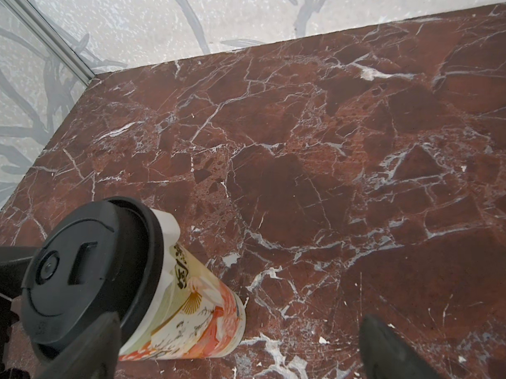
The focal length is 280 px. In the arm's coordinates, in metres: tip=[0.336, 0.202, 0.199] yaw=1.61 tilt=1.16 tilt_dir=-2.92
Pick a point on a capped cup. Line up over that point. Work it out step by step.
Capped cup: at (192, 314)
Where the gripper would land: (328, 370)
Offset right in the image ≈ -0.064 m
Offset up in the image ≈ 0.023 m
Image right, in the arm's axes = (cos(yaw), sin(yaw)) = (cos(1.61), sin(1.61)) = (-0.039, 0.999)
Image up, in the arm's axes = (-sin(yaw), cos(yaw)) = (-0.999, -0.039)
Move = offset right × image right + offset up × image up = -0.064 × (-0.039, 0.999) + 0.023 × (-0.999, -0.039) = (-0.020, -0.065) m
Goal = tip + move = (0.336, 0.202) + (-0.020, -0.065) = (0.316, 0.137) m
Distance to move = √((-0.020)² + (-0.065)²) = 0.068 m
Lined up to begin with (within 0.02 m)? 0.068 ≥ 0.02, so no
